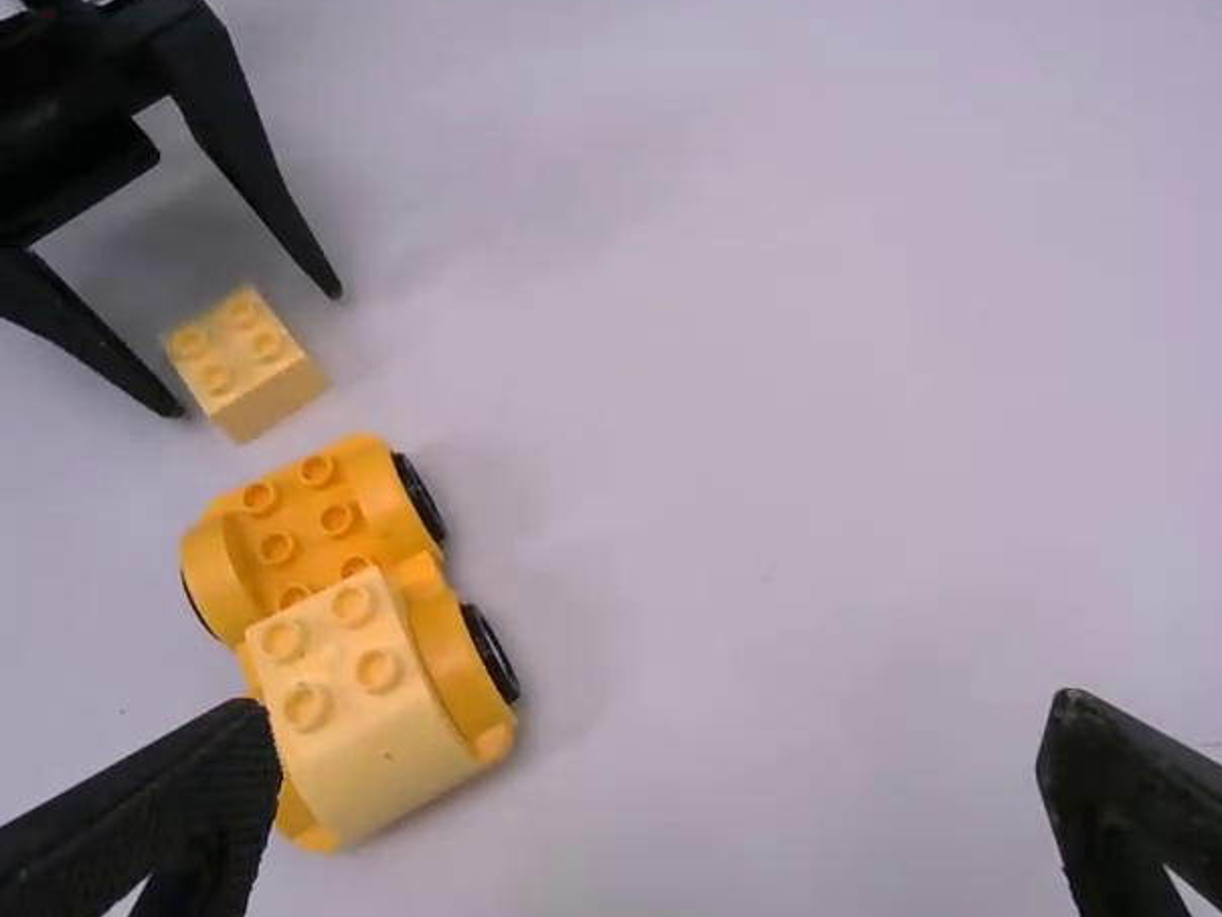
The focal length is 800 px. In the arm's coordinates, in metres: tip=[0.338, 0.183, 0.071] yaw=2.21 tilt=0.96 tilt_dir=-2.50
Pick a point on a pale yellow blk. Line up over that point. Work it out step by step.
Pale yellow blk: at (359, 705)
Spot straight below the gripper: (665, 812)
Error right in the picture: about -0.063 m
Error up in the picture: about 0.019 m
Picture right, in the arm's axes = (cos(yaw), sin(yaw)) = (cos(2.21), sin(2.21)) = (-0.597, 0.803)
Picture up, in the arm's axes = (-sin(yaw), cos(yaw)) = (-0.803, -0.597)
Move = error right * picture right + error up * picture up = -0.063 * (-0.597, 0.803) + 0.019 * (-0.803, -0.597) = (0.022, -0.062) m
Goal = tip + move = (0.338, 0.183) + (0.022, -0.062) = (0.360, 0.121) m
Distance to move = sqrt(0.022^2 + (-0.062)^2) = 0.066 m
Lined up before moving (within 0.02 m)? 0.066 >= 0.02, so no
